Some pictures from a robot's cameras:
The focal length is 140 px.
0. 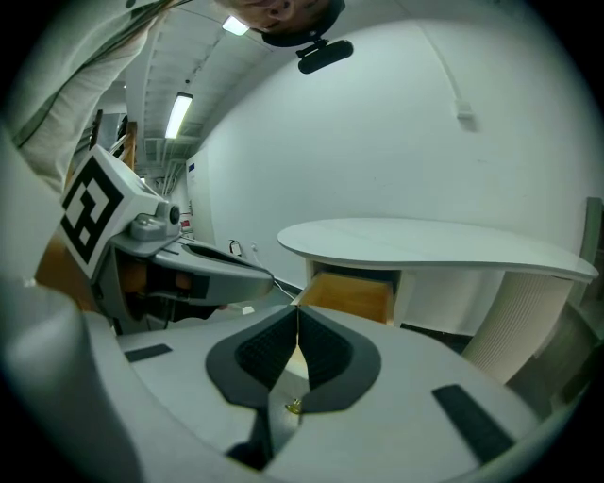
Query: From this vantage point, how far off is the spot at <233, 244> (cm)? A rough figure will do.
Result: Close to 164 cm.
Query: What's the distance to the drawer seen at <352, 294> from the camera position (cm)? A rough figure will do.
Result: 41 cm, roughly.
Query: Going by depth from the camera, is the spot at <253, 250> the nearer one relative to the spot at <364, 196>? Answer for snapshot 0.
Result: no
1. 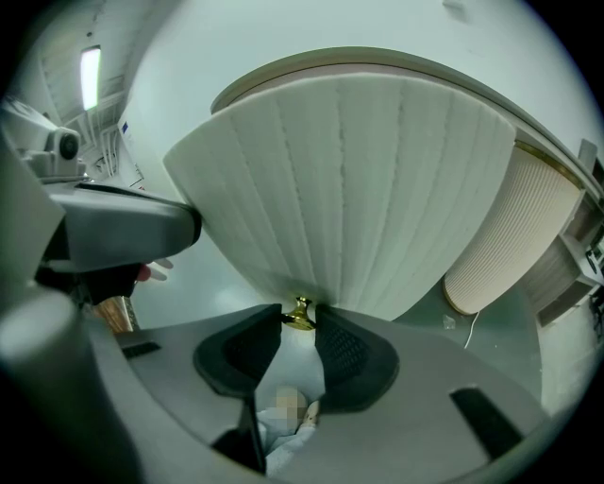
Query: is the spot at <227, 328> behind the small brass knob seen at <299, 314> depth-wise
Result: no
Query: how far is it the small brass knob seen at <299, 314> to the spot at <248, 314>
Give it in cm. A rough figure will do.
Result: They're about 4 cm apart.
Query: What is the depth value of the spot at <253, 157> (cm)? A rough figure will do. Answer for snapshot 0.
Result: Estimated at 127 cm.
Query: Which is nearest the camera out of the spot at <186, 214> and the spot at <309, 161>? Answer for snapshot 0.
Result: That would be the spot at <309, 161>.
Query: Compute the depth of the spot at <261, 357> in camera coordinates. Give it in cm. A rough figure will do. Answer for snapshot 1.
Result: 9 cm, roughly.
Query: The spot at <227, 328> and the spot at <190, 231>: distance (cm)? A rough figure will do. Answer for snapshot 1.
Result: That's roughly 6 cm.
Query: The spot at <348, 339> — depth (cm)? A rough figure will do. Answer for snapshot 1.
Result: Approximately 7 cm.
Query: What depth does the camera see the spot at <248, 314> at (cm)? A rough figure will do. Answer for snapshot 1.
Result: It's 8 cm away.
